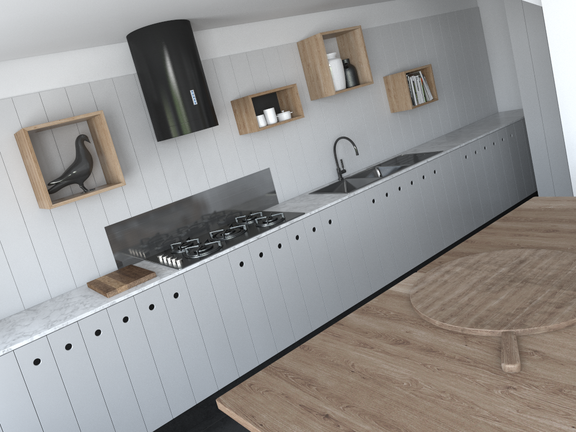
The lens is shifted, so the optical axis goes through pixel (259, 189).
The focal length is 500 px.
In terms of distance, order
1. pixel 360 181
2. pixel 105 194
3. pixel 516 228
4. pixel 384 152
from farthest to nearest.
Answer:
pixel 384 152, pixel 360 181, pixel 105 194, pixel 516 228

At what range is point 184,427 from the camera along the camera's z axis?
283 centimetres

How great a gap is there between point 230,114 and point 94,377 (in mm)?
2000

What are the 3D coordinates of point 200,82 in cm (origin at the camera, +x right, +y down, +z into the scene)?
(-37, -67, 310)

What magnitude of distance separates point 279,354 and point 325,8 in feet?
8.98

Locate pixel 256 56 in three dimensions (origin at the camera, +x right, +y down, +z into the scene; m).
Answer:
(-0.02, -1.02, 3.82)

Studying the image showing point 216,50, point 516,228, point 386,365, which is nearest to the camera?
point 386,365

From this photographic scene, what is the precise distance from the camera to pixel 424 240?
13.2 ft

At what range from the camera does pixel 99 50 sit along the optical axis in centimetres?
316

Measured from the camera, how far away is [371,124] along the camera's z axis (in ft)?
14.8

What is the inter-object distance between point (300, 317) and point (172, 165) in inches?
52.9

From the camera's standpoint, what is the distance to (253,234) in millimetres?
3161

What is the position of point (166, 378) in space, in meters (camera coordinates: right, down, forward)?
(-0.51, 1.05, 2.76)

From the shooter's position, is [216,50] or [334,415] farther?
[216,50]

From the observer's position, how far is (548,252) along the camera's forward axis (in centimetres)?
174

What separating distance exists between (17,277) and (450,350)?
2.44 meters

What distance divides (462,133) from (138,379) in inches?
149

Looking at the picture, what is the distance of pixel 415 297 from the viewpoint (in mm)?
1676

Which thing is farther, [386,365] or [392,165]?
[392,165]

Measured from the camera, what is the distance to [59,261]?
2996 millimetres

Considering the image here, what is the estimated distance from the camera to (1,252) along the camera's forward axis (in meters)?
2.82

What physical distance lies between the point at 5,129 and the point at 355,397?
2.48 metres

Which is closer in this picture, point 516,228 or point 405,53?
point 516,228
